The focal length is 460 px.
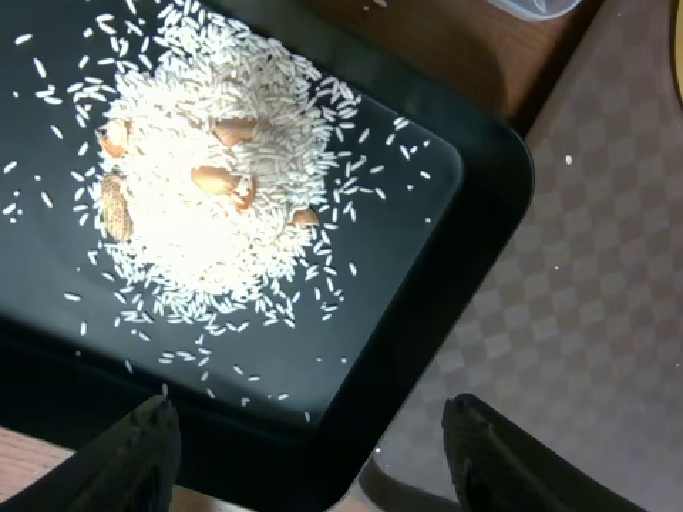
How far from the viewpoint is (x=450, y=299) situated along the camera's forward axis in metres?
0.192

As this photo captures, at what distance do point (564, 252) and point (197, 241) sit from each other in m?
0.170

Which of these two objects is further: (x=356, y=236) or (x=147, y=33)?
(x=356, y=236)

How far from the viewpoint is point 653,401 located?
0.262 metres

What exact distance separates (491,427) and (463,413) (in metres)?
0.011

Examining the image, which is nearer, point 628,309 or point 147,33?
point 147,33

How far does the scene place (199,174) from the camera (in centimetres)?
18.1

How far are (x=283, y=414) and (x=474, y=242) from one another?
124 millimetres

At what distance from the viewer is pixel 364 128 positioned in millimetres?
195

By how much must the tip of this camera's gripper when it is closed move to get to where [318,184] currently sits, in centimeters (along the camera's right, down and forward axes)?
(-0.2, -6.4, 10.1)

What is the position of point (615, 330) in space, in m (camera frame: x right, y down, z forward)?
(0.139, 0.038, 0.245)

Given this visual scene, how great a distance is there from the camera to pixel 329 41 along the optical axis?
16.7cm

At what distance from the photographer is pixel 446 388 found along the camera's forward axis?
0.239 metres

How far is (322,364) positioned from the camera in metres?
0.224

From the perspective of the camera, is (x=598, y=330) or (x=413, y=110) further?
(x=598, y=330)

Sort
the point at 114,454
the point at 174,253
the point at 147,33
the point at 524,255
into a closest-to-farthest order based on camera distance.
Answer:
the point at 114,454 < the point at 147,33 < the point at 174,253 < the point at 524,255

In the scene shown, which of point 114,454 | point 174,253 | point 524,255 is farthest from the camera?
point 524,255

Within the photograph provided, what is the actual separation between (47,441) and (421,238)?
0.175m

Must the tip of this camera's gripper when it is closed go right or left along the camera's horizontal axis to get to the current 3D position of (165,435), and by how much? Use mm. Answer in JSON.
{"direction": "left", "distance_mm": 26}

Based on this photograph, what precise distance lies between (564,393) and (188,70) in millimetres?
241

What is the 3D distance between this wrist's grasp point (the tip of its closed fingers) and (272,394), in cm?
13.7

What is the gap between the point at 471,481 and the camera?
0.281 ft

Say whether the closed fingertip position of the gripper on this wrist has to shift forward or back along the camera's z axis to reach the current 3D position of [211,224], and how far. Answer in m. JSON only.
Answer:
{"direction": "forward", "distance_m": 0.094}

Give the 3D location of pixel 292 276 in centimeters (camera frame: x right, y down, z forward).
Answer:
(-2.3, 0.9, 20.8)

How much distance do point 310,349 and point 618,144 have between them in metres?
0.168

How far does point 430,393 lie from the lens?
23.9 cm

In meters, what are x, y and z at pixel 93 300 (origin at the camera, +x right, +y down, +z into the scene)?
(-0.110, 0.020, 0.197)
